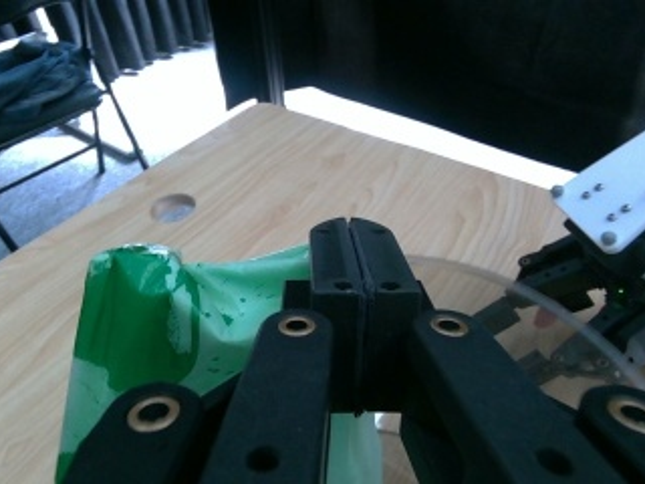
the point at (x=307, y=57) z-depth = 158.0 centimetres
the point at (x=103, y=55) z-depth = 204.9 centimetres
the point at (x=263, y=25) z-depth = 137.4 centimetres
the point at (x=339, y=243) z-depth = 10.0 centimetres
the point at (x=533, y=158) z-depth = 130.0 centimetres
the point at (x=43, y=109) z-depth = 102.7 centimetres
